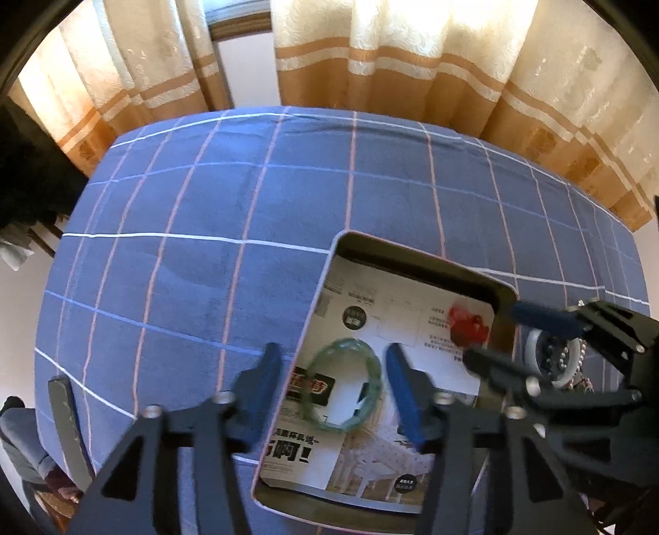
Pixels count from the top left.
Find the depth of the spot at (298,173). (in metres)
0.238

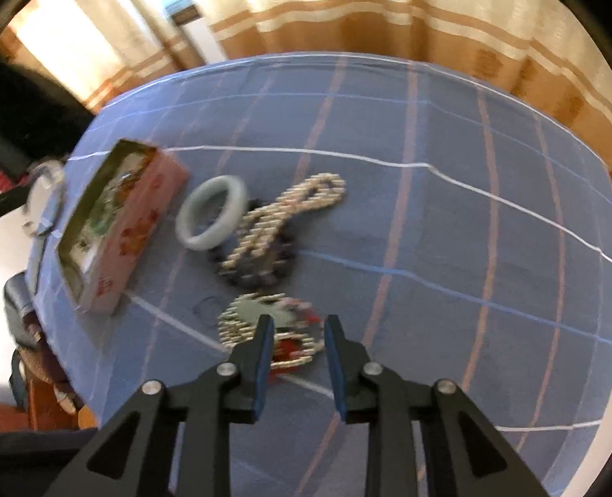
Find the depth of the spot at (484,148). (in metres)
0.179

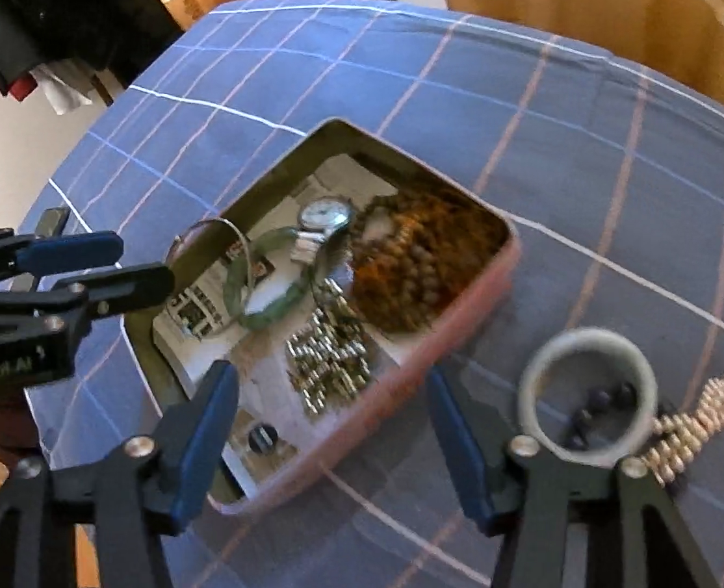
Find the depth of the spot at (46,230). (in metres)
0.370

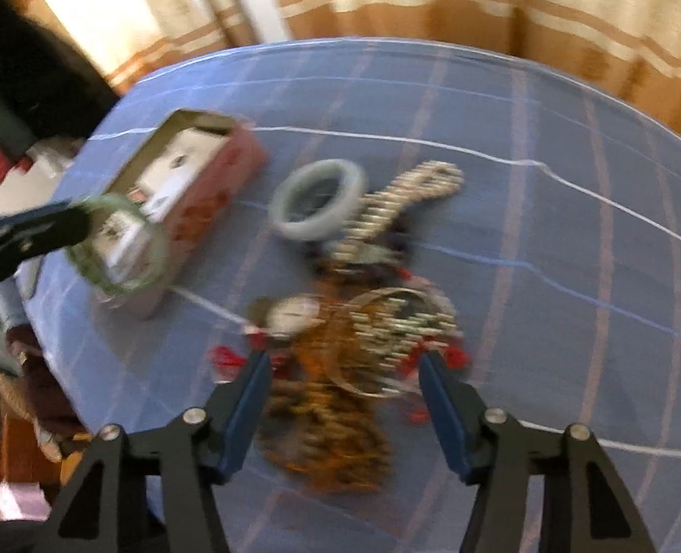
Find the depth of the spot at (168,432). (in metres)
0.065

